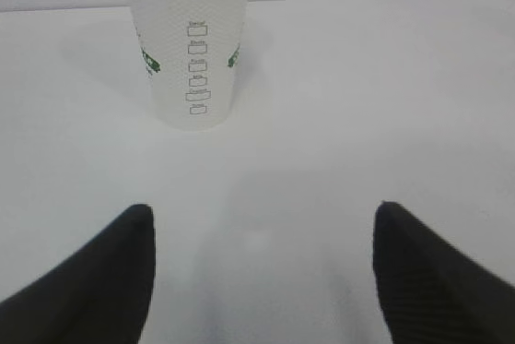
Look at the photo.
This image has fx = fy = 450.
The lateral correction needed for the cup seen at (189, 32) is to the left.
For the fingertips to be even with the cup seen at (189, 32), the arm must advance 17.4 centimeters.
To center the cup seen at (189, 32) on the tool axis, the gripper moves 4.6 centimeters to the left and 2.6 centimeters up.
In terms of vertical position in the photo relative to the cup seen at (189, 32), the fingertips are further down.
